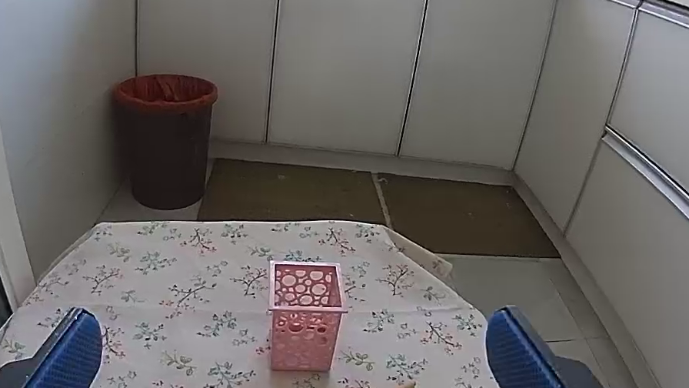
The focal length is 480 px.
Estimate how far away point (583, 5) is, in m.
1.05
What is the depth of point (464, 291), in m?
1.04
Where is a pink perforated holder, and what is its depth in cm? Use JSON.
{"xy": [307, 309], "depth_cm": 45.2}
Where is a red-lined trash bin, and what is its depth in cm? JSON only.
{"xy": [162, 114], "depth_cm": 107.0}
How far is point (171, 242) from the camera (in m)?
0.67
